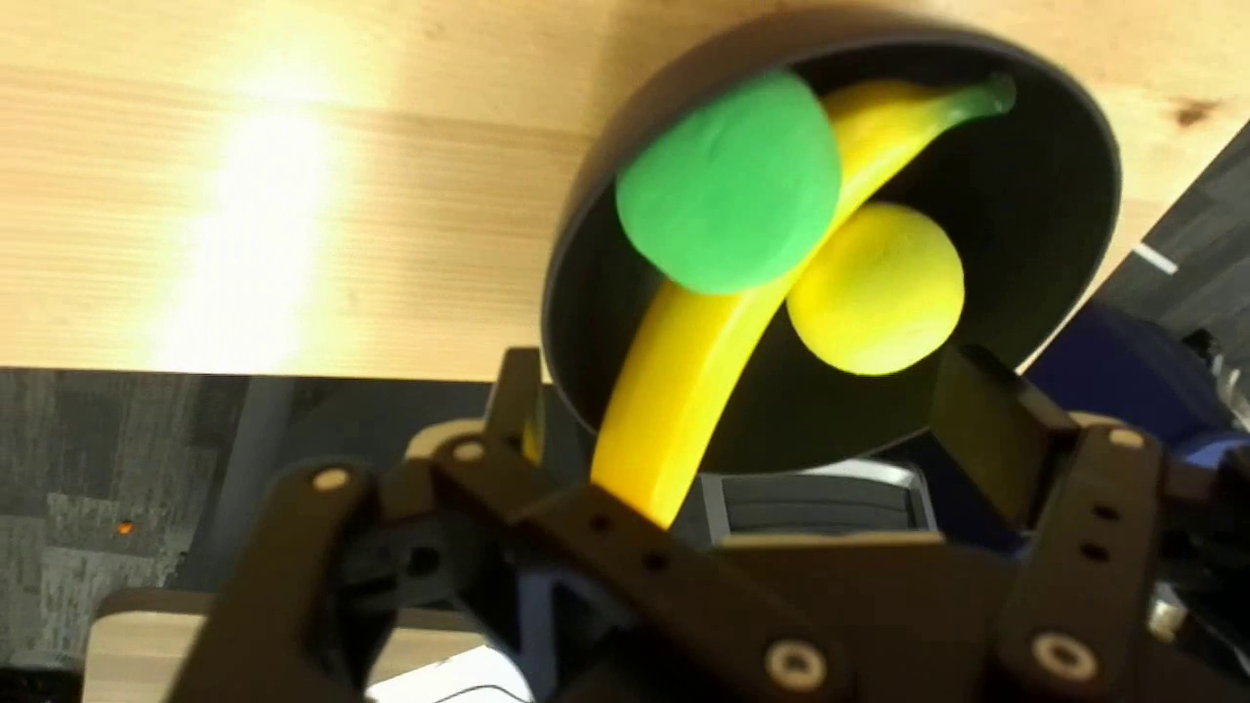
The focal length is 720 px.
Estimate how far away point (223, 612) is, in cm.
8.1
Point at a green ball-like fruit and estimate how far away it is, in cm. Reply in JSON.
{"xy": [733, 186], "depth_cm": 18.4}
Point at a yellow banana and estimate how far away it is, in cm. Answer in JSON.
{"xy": [673, 392], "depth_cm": 21.9}
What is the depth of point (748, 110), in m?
0.18
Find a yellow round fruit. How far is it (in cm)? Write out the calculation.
Pixel: (879, 287)
Opposite edges: (827, 364), (938, 226)
Size in the image = √((938 - 827)² + (364 - 226)²) = 177 px
Actual size ≈ 5.5 cm
Distance = focal length × actual size / size in the image = 720 × 5.5 / 177 = 22.4 cm
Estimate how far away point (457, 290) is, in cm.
27.0
